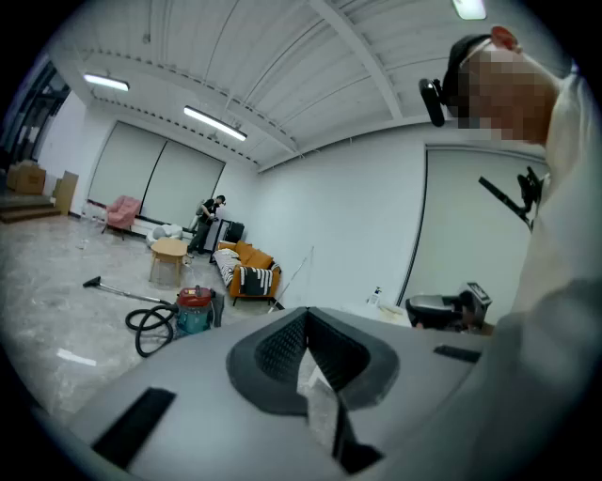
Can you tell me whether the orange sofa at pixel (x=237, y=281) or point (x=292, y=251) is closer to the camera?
The orange sofa at pixel (x=237, y=281) is in front.

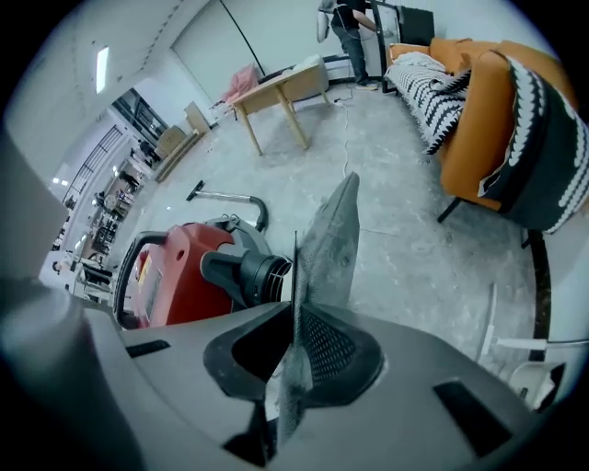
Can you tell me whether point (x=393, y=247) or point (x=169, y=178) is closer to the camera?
Point (x=393, y=247) is in front.

